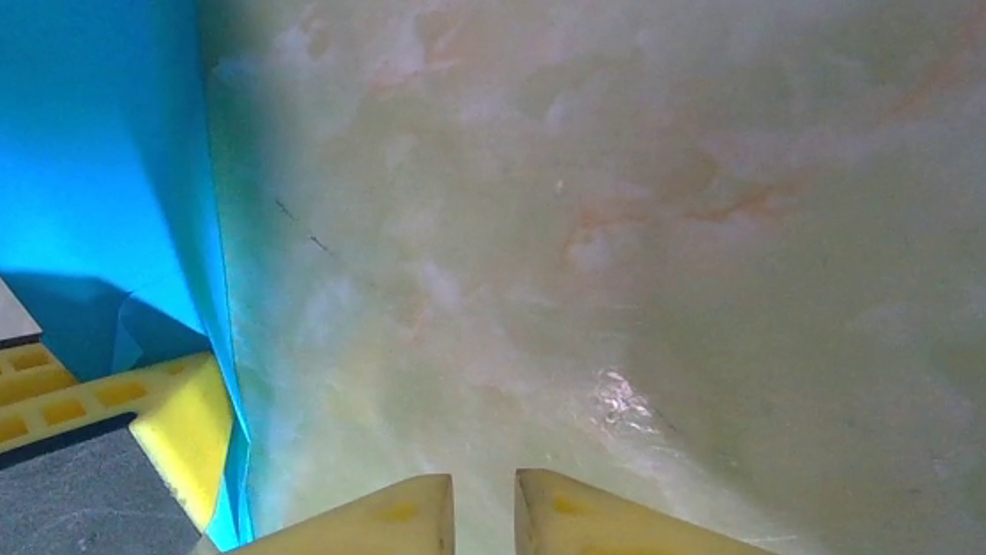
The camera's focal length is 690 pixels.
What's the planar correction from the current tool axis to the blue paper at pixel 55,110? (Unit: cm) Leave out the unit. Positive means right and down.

[-8.9, -3.6]

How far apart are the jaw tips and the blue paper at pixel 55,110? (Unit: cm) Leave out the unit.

12.0

